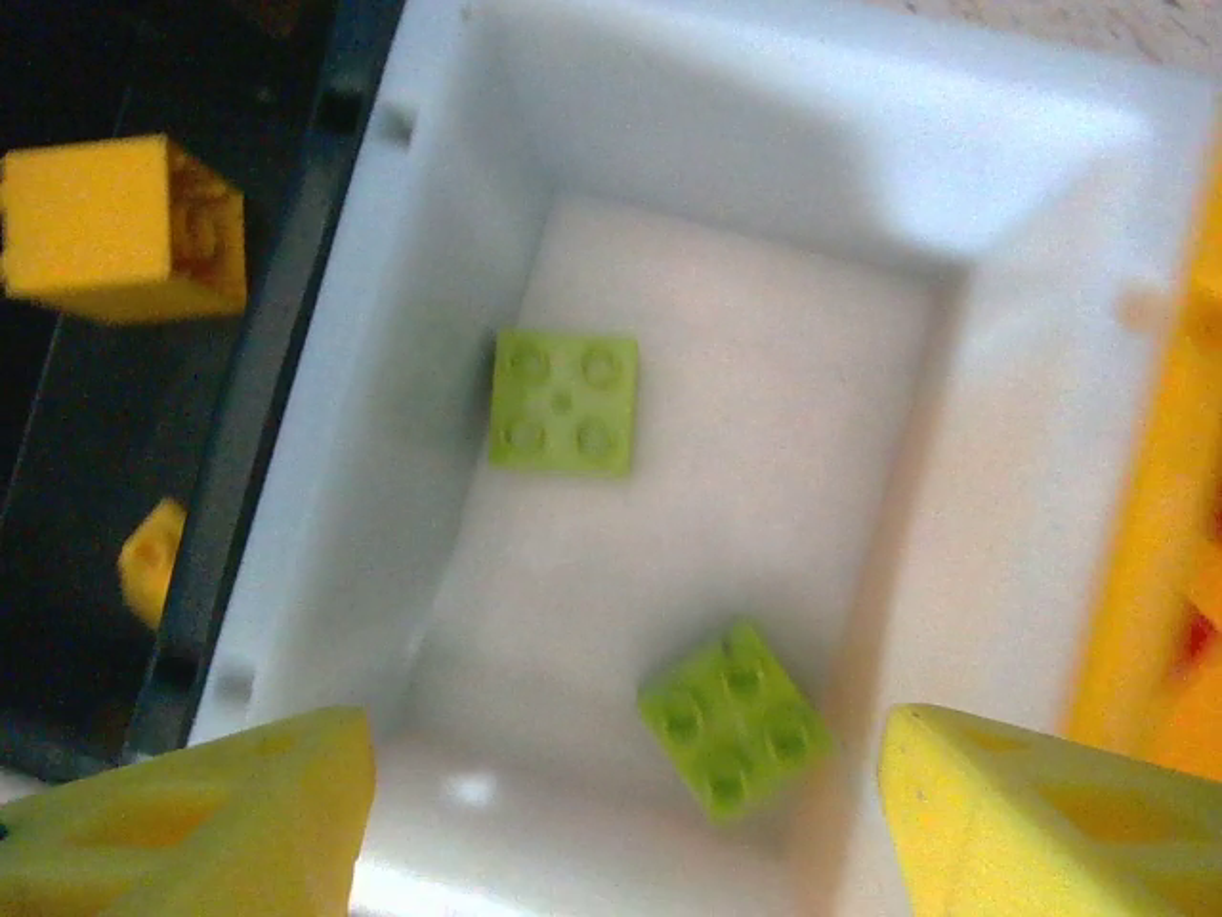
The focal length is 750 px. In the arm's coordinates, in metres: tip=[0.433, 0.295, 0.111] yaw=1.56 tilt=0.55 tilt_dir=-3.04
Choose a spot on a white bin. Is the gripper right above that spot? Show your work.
White bin: at (802, 153)
Where the gripper would land: (648, 641)
Offset right in the image ≈ 0.031 m
Offset up in the image ≈ 0.096 m
Image right, in the arm's axes = (cos(yaw), sin(yaw)) = (cos(1.56), sin(1.56)) = (0.011, 1.000)
Image up, in the arm's axes = (-sin(yaw), cos(yaw)) = (-1.000, 0.011)
Move = offset right * image right + offset up * image up = 0.031 * (0.011, 1.000) + 0.096 * (-1.000, 0.011) = (-0.096, 0.032) m
New position = tip + move = (0.433, 0.295) + (-0.096, 0.032) = (0.337, 0.327) m
Distance to move = sqrt((-0.096)^2 + 0.032^2) = 0.101 m
Lined up (within 0.02 m)? 0.101 >= 0.02, so no
